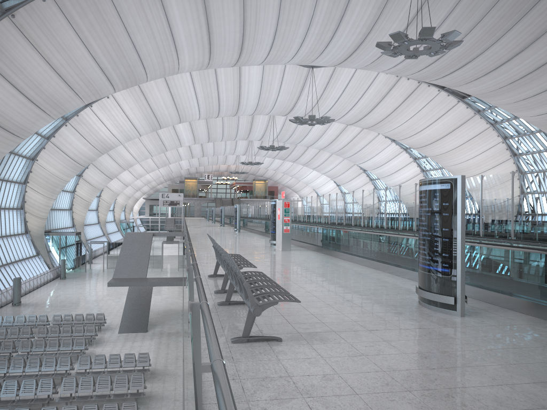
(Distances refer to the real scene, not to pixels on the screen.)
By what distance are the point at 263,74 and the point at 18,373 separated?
3125 cm

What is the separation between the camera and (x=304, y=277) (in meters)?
9.91

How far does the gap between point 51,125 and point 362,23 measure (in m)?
26.1

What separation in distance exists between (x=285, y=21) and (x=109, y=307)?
2110cm

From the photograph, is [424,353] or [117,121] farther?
[117,121]

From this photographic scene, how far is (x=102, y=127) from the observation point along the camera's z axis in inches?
1666

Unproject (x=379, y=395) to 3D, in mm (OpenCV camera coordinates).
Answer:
(788, 1420, 3523)

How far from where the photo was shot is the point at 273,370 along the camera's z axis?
4071 millimetres

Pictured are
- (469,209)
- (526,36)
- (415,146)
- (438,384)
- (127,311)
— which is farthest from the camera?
(415,146)

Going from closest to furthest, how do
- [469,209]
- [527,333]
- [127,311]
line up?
[527,333]
[469,209]
[127,311]

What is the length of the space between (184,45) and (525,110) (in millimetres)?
25708

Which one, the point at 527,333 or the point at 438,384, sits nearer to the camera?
the point at 438,384

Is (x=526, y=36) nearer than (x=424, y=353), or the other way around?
(x=424, y=353)

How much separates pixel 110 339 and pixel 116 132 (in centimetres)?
2527

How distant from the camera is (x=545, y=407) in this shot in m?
3.35

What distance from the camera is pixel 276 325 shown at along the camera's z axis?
5.69m

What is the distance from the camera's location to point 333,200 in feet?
66.1

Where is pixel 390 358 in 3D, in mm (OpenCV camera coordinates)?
(1094, 1439, 4439)

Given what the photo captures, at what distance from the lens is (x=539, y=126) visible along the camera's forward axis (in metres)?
37.8

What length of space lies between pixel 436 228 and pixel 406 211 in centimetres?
704

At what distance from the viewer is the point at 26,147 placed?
37409 mm

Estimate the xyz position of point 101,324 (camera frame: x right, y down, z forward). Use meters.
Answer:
(-8.94, 6.24, 24.65)

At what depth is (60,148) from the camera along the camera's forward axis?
41.6m
